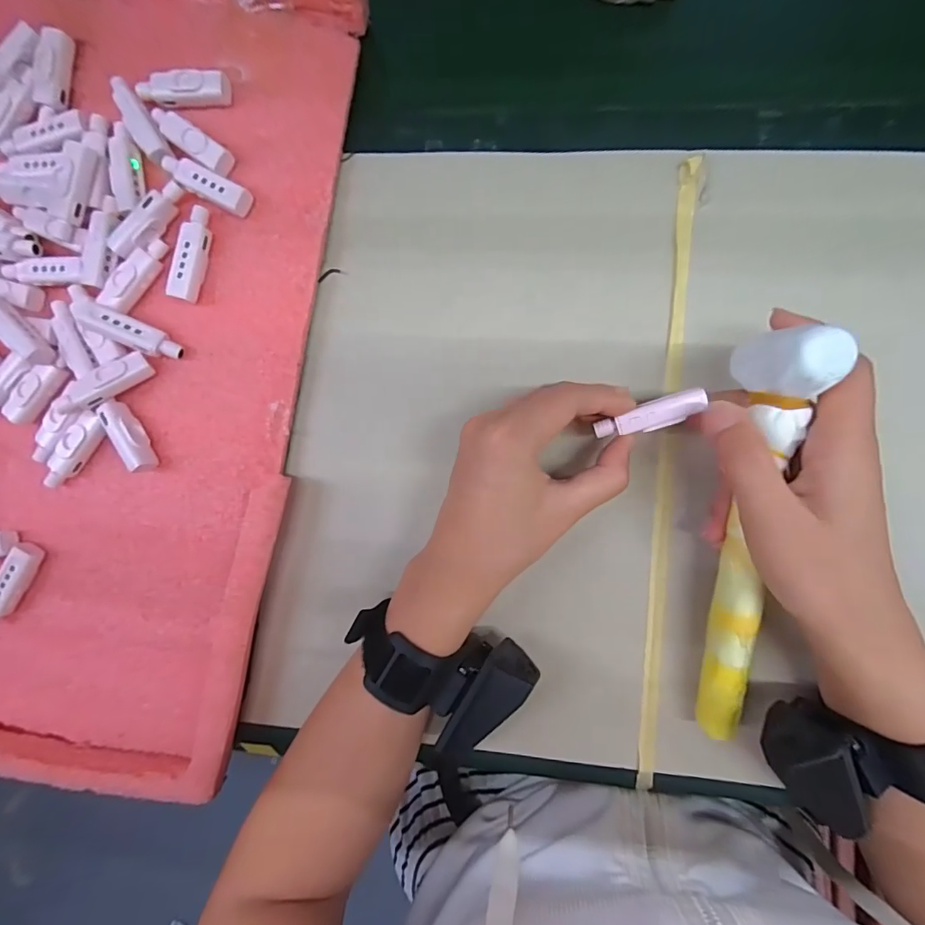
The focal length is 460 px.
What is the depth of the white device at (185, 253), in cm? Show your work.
Edge pixels: (202, 206), (181, 299)
Physical size ≈ 5.9 cm
Size in the image = √((202 − 181)² + (299 − 206)²) = 95 px
Distance = focal length × physical size / size in the image = 460 × 5.9 / 95 = 28.6 cm
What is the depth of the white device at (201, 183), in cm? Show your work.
Edge pixels: (162, 160), (251, 208)
Physical size ≈ 6.2 cm
Size in the image = √((251 − 162)² + (208 − 160)²) = 101 px
Distance = focal length × physical size / size in the image = 460 × 6.2 / 101 = 28.2 cm
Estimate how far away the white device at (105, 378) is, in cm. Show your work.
Edge pixels: (57, 408), (147, 360)
Physical size ≈ 6.2 cm
Size in the image = √((147 − 57)² + (408 − 360)²) = 102 px
Distance = focal length × physical size / size in the image = 460 × 6.2 / 102 = 28.0 cm
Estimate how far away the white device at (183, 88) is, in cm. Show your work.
Edge pixels: (134, 88), (232, 88)
Physical size ≈ 6.0 cm
Size in the image = 232 − 134 = 98 px
Distance = focal length × physical size / size in the image = 460 × 6.0 / 98 = 28.2 cm
